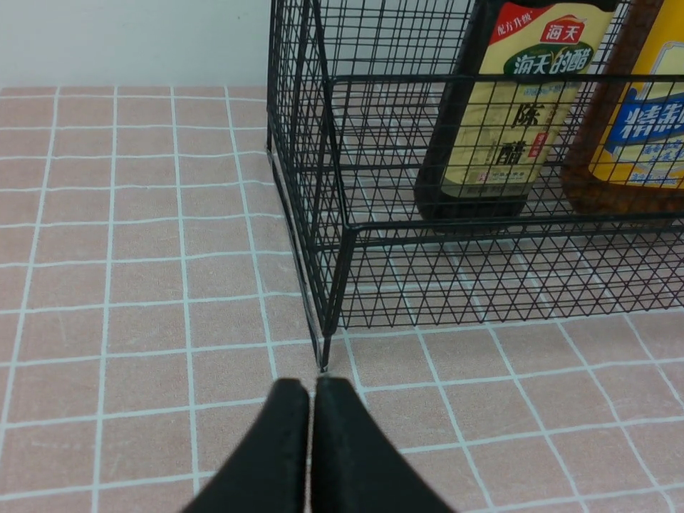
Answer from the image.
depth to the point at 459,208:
16.4 inches
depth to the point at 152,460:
12.7 inches
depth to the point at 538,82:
13.4 inches
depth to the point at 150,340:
14.8 inches
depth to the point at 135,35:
21.3 inches
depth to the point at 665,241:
20.0 inches
